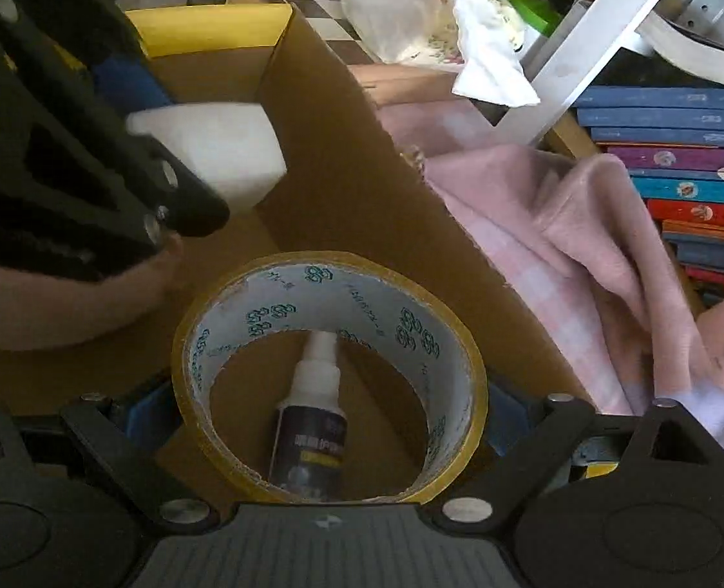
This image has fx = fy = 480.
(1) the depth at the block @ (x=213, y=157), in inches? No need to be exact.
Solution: Depth: 6 inches.
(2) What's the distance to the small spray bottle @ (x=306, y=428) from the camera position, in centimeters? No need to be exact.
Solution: Around 19 centimeters.
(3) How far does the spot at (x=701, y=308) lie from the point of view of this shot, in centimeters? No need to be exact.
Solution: 41 centimeters from the camera.
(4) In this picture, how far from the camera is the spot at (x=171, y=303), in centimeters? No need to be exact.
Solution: Looks like 22 centimeters.
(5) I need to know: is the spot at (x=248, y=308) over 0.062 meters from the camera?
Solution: Yes.
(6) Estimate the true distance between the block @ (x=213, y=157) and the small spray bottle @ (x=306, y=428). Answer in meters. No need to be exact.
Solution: That's roughly 0.11 meters.
